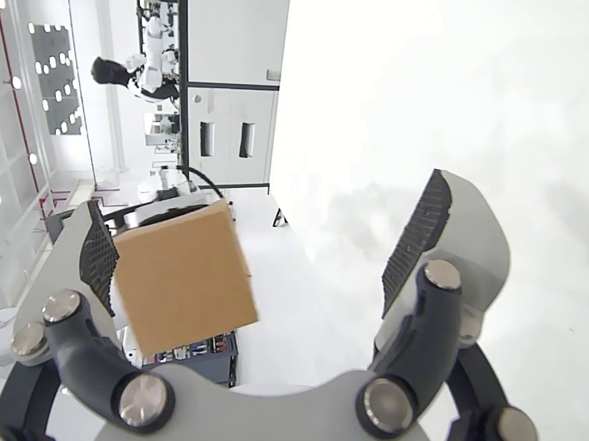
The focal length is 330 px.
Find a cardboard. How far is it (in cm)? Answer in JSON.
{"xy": [182, 279], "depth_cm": 21.1}
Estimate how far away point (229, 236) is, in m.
0.212
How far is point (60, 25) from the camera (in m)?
5.720
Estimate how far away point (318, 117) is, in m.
0.553
